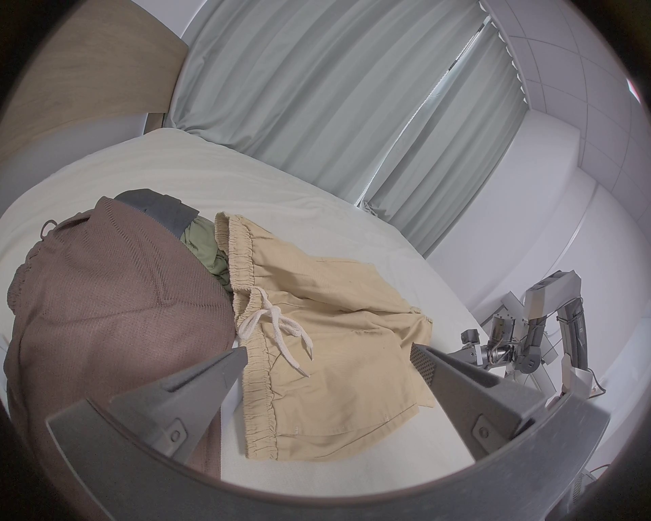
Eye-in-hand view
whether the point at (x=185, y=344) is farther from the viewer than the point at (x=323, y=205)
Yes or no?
No.

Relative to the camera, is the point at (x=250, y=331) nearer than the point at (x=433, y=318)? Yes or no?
Yes.

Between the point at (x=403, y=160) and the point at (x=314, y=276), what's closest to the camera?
The point at (x=314, y=276).

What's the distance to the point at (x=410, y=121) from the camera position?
100.8 cm.

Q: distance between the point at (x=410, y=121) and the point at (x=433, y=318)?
134.1 cm.

